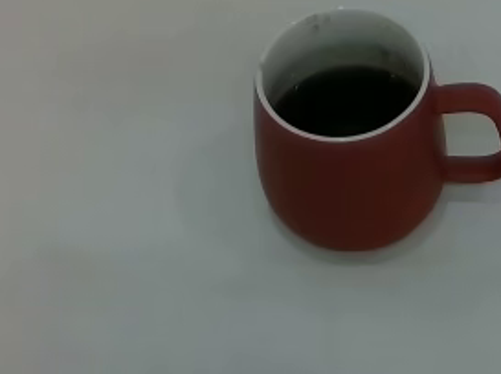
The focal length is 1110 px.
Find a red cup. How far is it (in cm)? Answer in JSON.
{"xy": [351, 193], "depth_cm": 52.8}
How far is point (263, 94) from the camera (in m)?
0.522
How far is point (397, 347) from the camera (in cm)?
54.9
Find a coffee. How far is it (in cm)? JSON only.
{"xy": [344, 101], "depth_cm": 57.1}
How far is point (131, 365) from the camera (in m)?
0.549
